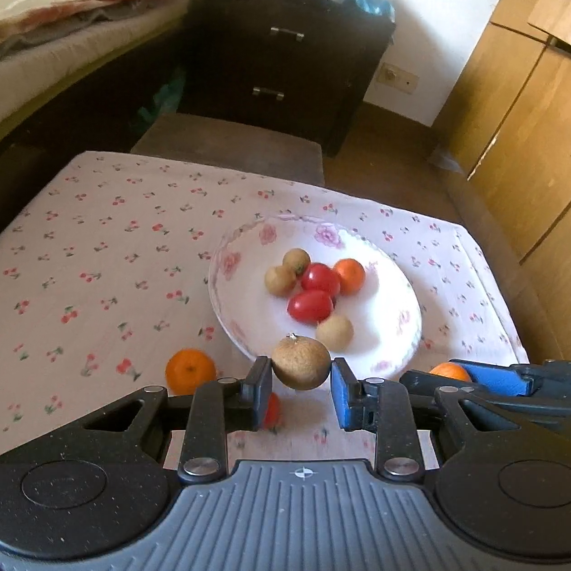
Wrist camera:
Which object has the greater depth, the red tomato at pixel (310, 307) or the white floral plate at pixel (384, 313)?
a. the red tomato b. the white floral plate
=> b
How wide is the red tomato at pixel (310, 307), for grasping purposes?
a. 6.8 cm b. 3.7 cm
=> b
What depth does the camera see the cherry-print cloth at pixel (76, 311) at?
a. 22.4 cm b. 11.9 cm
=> a
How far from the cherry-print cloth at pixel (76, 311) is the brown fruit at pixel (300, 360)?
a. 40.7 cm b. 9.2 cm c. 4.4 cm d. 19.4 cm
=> d
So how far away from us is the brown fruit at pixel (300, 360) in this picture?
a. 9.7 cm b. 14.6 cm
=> b
